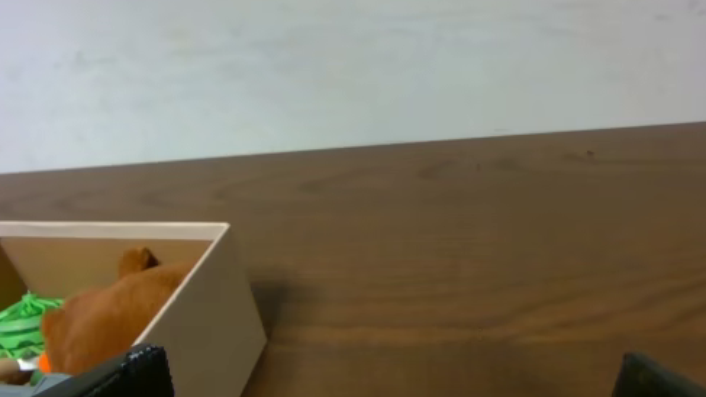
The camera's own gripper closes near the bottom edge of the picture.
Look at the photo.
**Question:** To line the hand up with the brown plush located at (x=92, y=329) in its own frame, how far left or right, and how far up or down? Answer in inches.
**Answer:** It's 6.3 inches to the left and 3.6 inches down.

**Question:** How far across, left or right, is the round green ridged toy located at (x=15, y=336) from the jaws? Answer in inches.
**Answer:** Around 9.5 inches to the left.

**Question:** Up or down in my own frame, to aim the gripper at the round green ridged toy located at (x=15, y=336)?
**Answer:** It's down.

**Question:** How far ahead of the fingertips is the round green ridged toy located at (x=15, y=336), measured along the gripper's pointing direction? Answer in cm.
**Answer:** Around 16.7 centimeters to go.

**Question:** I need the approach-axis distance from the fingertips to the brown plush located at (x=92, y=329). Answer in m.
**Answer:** Still 0.131 meters.

